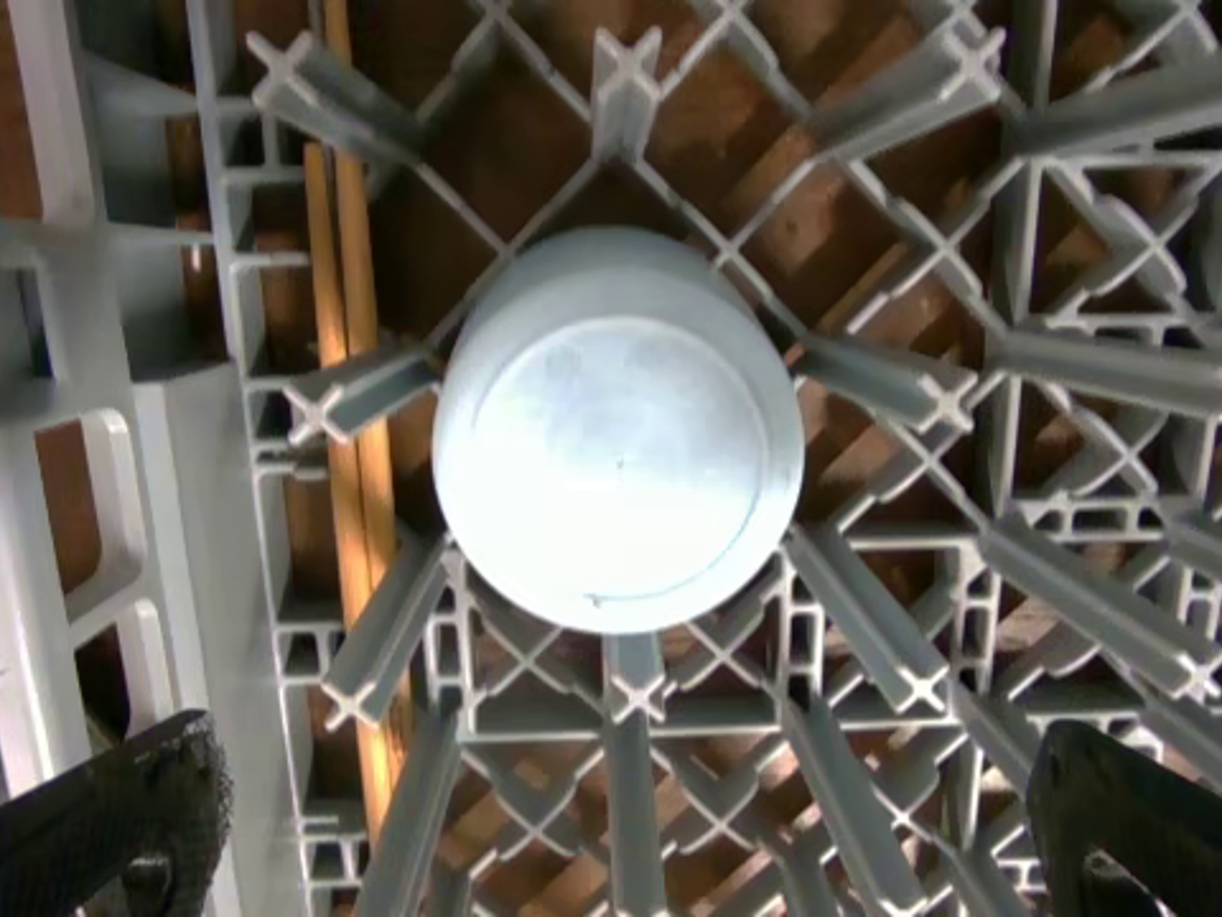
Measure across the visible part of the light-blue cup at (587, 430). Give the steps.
Physical size ~ 5.6 cm
Opposite edges: (434, 430), (803, 430)
Size in the image = 803 - 434 = 369 px
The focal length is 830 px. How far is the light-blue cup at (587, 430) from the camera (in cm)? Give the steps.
Depth = focal length * physical size / size in the image = 830 * 5.6 / 369 = 12.6 cm
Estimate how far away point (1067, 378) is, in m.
0.199
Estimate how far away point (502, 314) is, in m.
0.124
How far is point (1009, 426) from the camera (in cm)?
22.3
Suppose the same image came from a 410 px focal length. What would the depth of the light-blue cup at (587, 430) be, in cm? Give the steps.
Depth = focal length * physical size / size in the image = 410 * 5.6 / 369 = 6.2 cm
